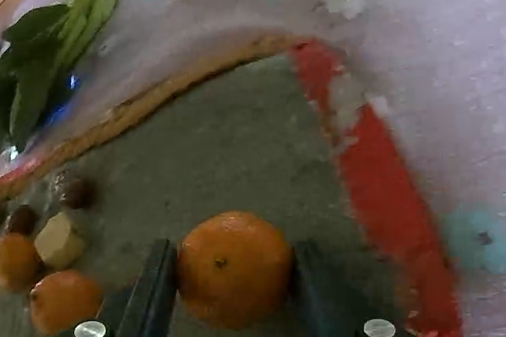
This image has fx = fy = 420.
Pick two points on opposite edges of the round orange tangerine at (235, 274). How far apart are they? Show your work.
Actual size ~ 3.4 cm
Endpoints: (235, 211), (235, 329)
Size in the image = 329 - 211 = 118 px
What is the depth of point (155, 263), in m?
0.106
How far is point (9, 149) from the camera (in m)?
0.347
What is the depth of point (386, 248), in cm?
11.6
